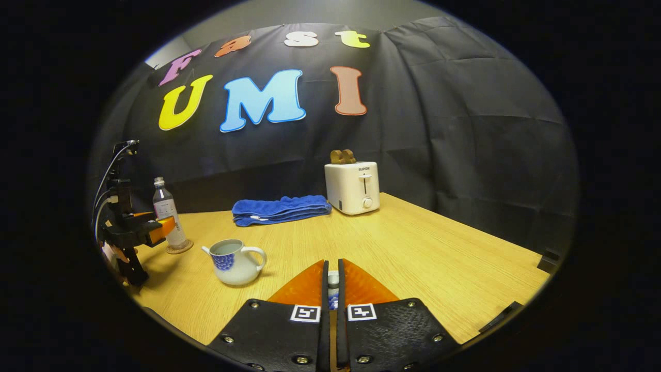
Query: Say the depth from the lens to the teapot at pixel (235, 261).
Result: The camera is 18.3 centimeters from the teapot at pixel (235, 261).
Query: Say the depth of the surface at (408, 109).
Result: The camera is 64.2 centimeters from the surface at (408, 109).
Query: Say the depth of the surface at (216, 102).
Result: The camera is 50.6 centimeters from the surface at (216, 102).
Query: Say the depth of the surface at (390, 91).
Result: The camera is 67.6 centimeters from the surface at (390, 91).
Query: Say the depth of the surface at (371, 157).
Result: The camera is 73.6 centimeters from the surface at (371, 157).
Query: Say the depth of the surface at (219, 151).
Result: The camera is 55.6 centimeters from the surface at (219, 151).
